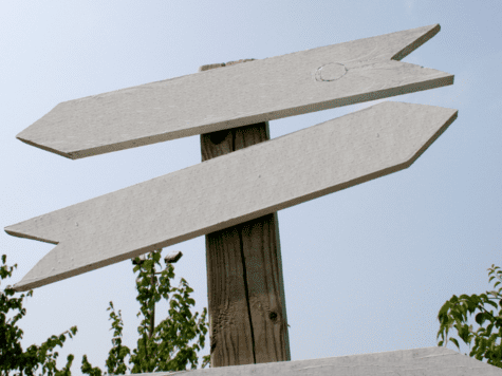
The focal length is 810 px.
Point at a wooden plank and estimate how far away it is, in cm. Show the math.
Position in the image: (230, 187)
Endpoints: (15, 285), (456, 114)
Span in pixels = sqrt((456 - 15)^2 + (285 - 114)^2) = 473 px
Physical span ≈ 64.0 cm
Depth = focal length * physical span / span in pixels = 810 * 64.0 / 473 = 109.6 cm
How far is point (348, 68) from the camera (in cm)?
117.2
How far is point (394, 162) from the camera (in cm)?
104.5
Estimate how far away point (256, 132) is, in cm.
117.3
